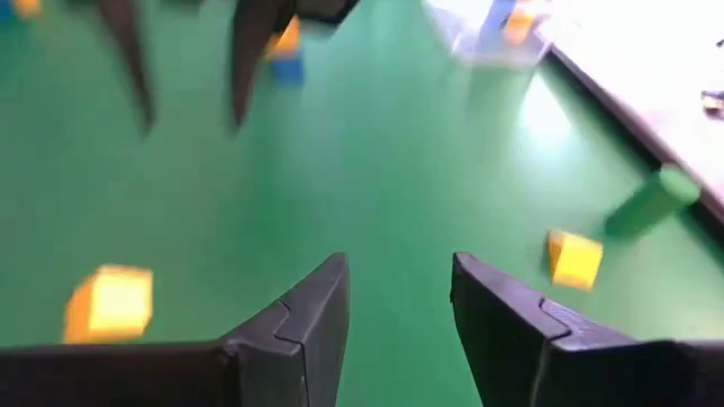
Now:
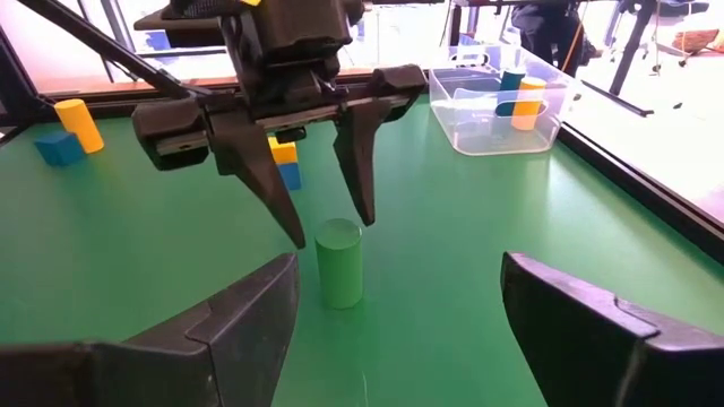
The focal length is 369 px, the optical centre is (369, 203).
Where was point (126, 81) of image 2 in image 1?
out of view
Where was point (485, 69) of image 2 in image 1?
out of view
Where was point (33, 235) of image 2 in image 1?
out of view
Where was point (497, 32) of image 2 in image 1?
out of view
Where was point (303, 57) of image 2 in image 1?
out of view
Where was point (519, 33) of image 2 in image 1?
out of view
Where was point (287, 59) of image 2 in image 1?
out of view
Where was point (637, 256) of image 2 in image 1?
[603, 174]
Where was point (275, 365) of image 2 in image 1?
on the gripper
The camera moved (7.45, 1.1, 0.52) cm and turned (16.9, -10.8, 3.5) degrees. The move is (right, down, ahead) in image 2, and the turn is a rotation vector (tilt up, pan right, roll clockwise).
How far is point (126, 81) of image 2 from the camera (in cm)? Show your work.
Match in image 1: out of view, so can't triangulate
Depth ≈ 62.4 cm
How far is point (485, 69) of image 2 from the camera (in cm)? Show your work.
Match in image 1: out of view, so can't triangulate
Depth ≈ 56.1 cm
